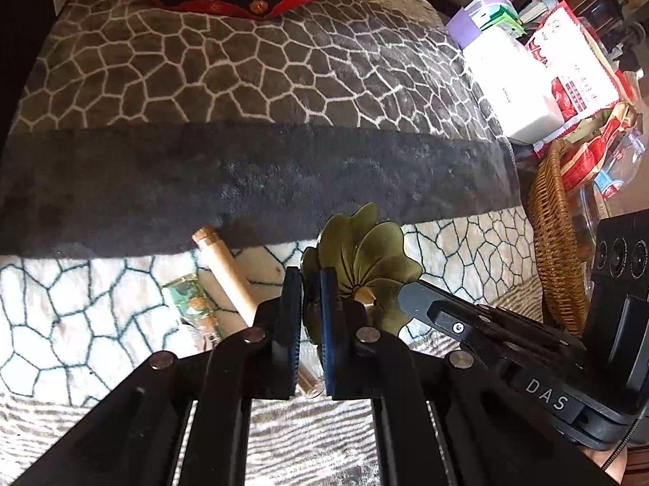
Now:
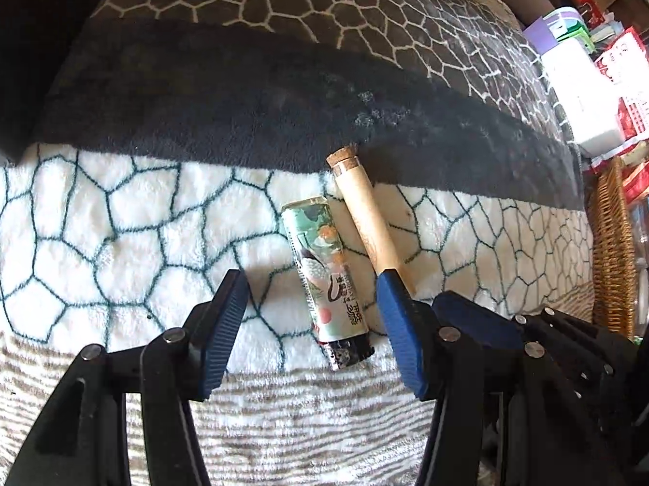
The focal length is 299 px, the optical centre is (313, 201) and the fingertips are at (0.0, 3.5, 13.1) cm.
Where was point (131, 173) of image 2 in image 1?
[59, 273]
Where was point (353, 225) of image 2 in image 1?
[222, 289]
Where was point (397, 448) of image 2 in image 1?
[305, 461]
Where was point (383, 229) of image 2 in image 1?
[243, 291]
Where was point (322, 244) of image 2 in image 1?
[193, 312]
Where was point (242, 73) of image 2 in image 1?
[123, 173]
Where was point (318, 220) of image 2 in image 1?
[187, 294]
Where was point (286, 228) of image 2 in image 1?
[168, 301]
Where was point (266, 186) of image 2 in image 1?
[150, 270]
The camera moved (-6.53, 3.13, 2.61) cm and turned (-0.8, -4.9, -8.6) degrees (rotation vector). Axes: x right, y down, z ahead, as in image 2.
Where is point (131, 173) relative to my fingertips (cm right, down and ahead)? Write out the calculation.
Same point in image 1: (59, 273)
Lens distortion: too large to triangulate
Depth by eye ≈ 11.4 cm
Right of the camera ≈ -8.0 cm
Down from the camera ≈ -1.3 cm
Offset = (right, down, depth) - fingertips = (-8.0, -1.3, 11.4) - (0.0, 3.5, 13.1) = (-8.0, -4.8, -1.7) cm
Between the fingers? no
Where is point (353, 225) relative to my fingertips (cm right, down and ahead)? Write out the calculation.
Same point in image 1: (222, 289)
Lens distortion: small
Without the rotation = (222, 289) rotated by (0.8, 4.9, 8.6) degrees = (238, 270)
Disparity in x = 238 - 353 = -115 px
Pixels from centre = 238 - 313 = -75 px
Depth = (focal length · move right - pixels from centre · move ahead) / disparity = (299 · (-6.53) - (-75) · 2.61) / (-115) = (-1952.47 - (-195.75)) / (-115) = -1756.72 / (-115) = 15.3 cm
Right of the camera = (x - centre x) · depth / focal length = (353 - 313) · 15.3 / 299 = 2.0 cm
Down from the camera = (y - centre y) · depth / focal length = (225 - 201) · 15.3 / 299 = 1.2 cm
Offset = (right, down, depth) - fingertips = (2.0, 1.2, 15.3) - (0.0, 3.5, 13.1) = (2.0, -2.3, 2.2) cm
Between the fingers? no
